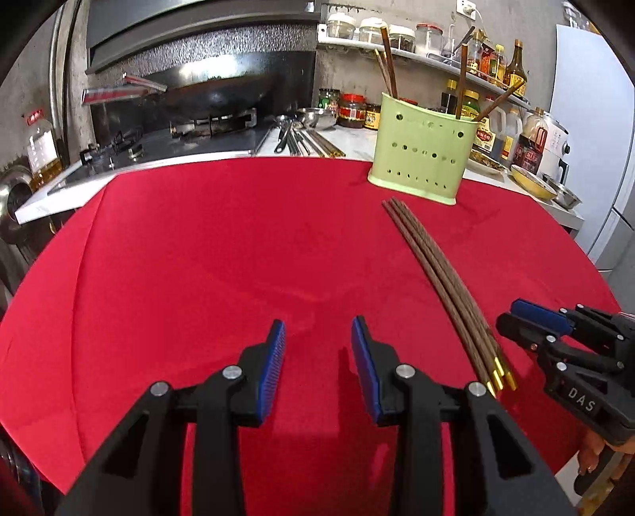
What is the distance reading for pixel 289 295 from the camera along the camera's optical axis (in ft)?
0.58

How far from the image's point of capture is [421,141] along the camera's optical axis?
10.71 inches

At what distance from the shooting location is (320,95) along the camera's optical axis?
2.035 feet

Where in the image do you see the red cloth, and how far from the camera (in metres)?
(199,258), 0.199 metres

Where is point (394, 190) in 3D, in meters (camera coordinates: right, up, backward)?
(0.112, 0.111, -0.328)

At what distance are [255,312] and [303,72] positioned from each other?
2.559ft

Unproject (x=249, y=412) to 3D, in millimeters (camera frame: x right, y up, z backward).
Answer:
(-20, -43, -62)

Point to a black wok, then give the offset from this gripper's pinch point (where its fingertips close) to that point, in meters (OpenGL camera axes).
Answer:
(206, 91), offset (-0.222, 0.391, -0.233)

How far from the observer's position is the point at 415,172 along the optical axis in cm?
30.5

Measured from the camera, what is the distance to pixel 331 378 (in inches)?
5.28

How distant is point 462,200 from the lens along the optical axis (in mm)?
337

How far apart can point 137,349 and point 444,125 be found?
0.40 metres

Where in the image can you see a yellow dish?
[532,181]

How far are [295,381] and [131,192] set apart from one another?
14.89 inches

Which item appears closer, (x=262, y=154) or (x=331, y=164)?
(x=331, y=164)

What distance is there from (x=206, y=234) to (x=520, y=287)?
13.30 inches

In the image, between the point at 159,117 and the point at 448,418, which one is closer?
the point at 448,418

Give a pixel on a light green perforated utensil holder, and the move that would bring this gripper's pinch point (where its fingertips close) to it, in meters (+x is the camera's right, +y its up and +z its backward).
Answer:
(421,153), offset (0.141, 0.189, -0.153)

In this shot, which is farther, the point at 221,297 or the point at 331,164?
the point at 331,164

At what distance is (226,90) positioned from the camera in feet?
1.25

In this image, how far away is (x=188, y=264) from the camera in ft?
0.63
